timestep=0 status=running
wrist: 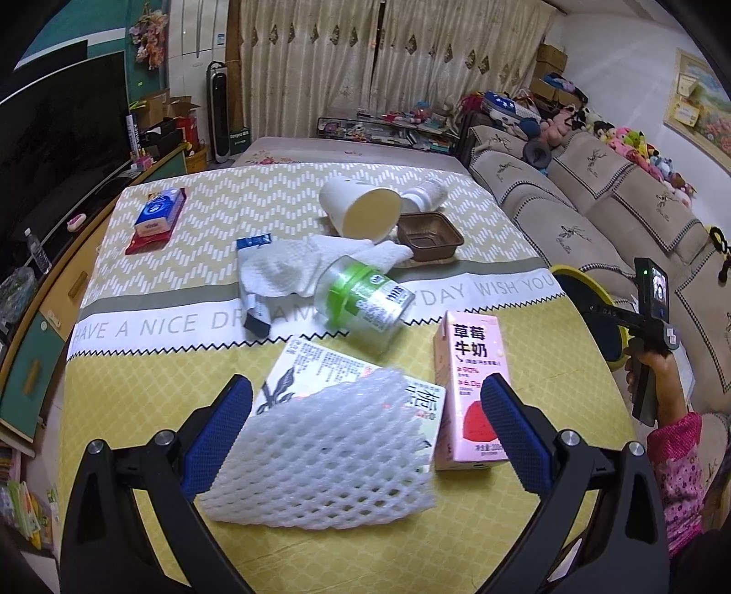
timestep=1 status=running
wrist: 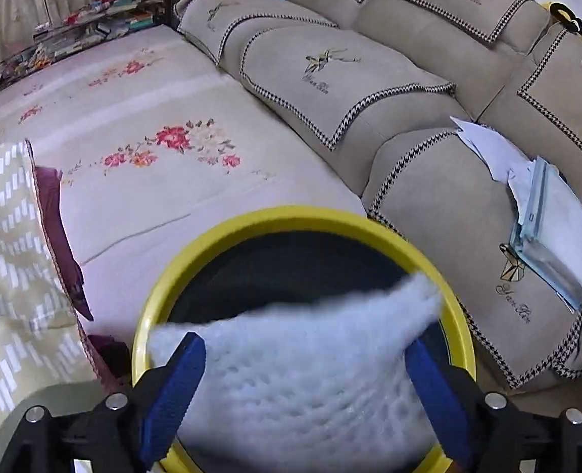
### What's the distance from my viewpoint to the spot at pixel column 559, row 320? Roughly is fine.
Approx. 47cm.

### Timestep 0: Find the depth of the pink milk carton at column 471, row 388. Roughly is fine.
Approx. 17cm.

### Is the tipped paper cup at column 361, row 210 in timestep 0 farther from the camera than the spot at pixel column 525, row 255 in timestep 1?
No.

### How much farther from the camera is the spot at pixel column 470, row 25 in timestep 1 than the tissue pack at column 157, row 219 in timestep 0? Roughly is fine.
54cm.

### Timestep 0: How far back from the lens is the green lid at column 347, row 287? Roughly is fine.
Approx. 21cm.

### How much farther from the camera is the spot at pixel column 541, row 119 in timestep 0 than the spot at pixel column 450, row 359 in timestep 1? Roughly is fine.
147cm.

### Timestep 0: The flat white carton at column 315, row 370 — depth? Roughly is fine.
Approx. 18cm.

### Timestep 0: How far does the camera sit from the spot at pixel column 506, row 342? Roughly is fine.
Approx. 25cm.

